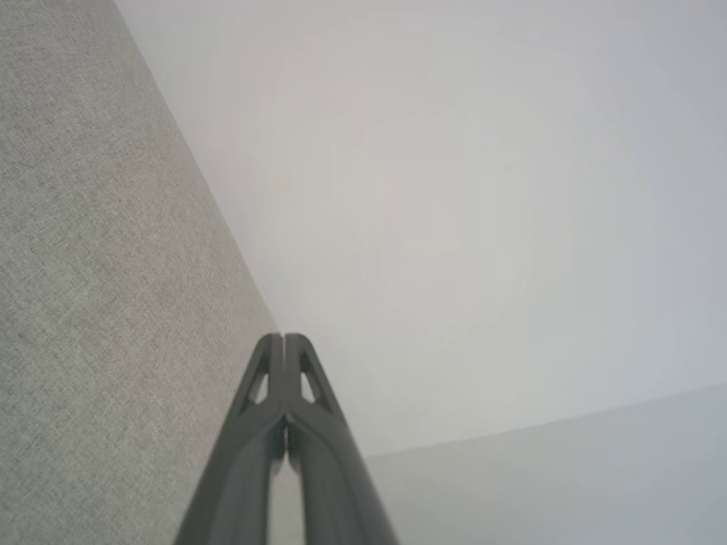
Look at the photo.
How far back from the lens is the spot at <585, 213>? 640 mm
In this picture, how far from the camera is the spot at <155, 510>? 201 mm
I want to know how far the spot at <569, 344> is from the camera. 744 mm
